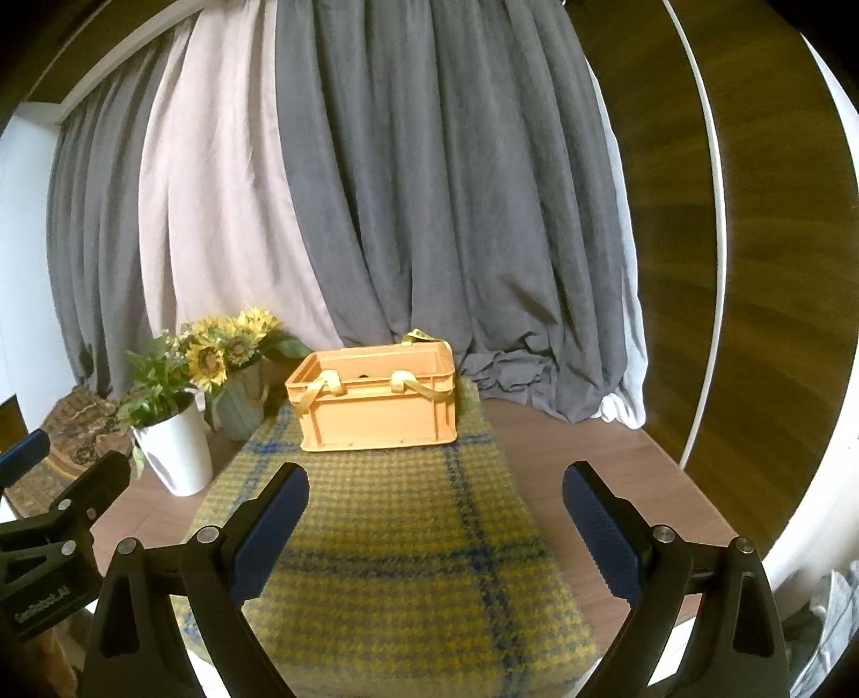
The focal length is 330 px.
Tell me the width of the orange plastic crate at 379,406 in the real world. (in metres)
0.277 meters
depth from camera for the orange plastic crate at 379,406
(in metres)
0.549 meters
